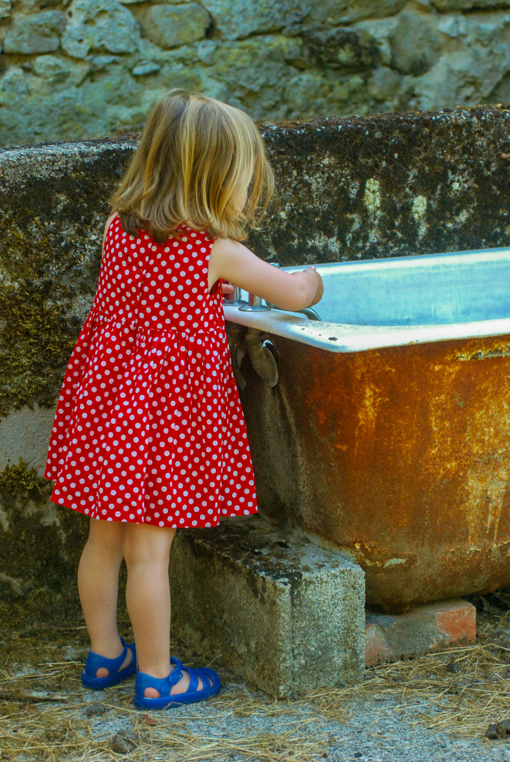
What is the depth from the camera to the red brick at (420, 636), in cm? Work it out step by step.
Edge pixels: (364, 640), (475, 621)
Physical span parallel to the image plane ~ 18.2 cm
Span in the image = sqrt((475 - 364)**2 + (640 - 621)**2) = 113 px
Focal length ~ 2600 px
Depth = focal length * physical span / span in the image = 2600 * 18.2 / 113 = 418.8 cm
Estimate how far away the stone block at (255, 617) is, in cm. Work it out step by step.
Edge pixels: (172, 606), (363, 606)
Physical span parallel to the image plane ~ 30.4 cm
Span in the image = 363 - 172 = 191 px
Depth = focal length * physical span / span in the image = 2600 * 30.4 / 191 = 413.8 cm
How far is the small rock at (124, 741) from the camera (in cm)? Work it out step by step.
Edge pixels: (111, 742), (137, 741)
Physical span parallel to the image plane ~ 4.0 cm
Span in the image = sqrt((137 - 111)**2 + (742 - 741)**2) = 26 px
Depth = focal length * physical span / span in the image = 2600 * 4.0 / 26 = 400.0 cm
